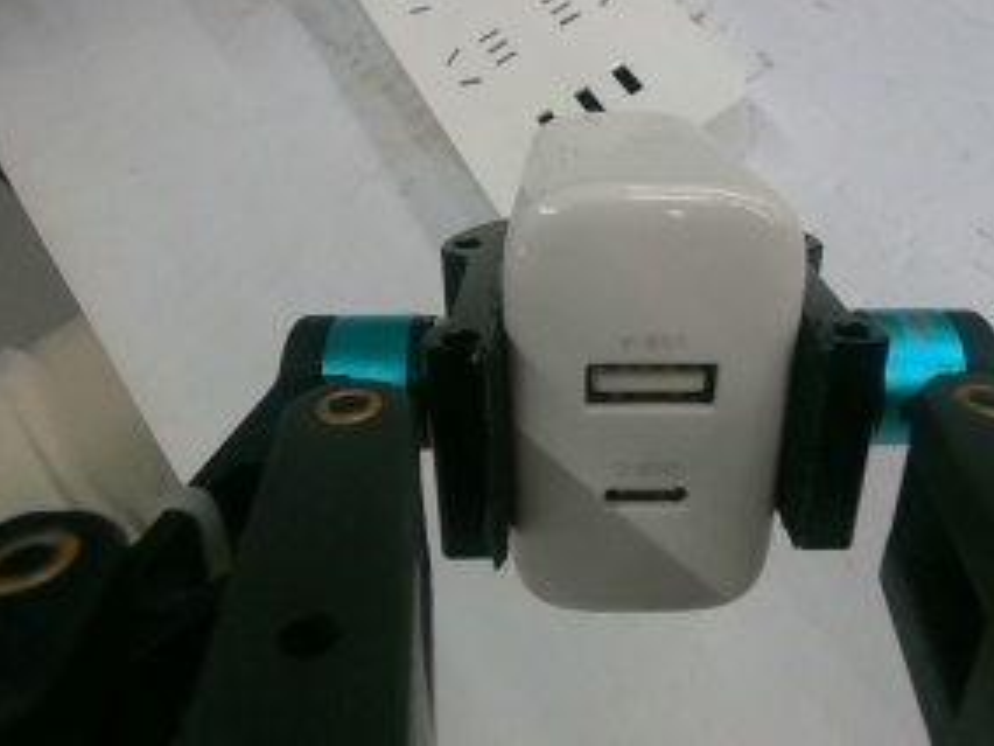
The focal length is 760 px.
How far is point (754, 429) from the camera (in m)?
0.09
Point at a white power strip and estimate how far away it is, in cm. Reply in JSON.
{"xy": [530, 22], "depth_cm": 25.8}
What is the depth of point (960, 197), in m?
0.23
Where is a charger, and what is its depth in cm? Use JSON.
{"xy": [652, 253], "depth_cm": 8.4}
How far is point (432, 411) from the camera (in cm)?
8.6
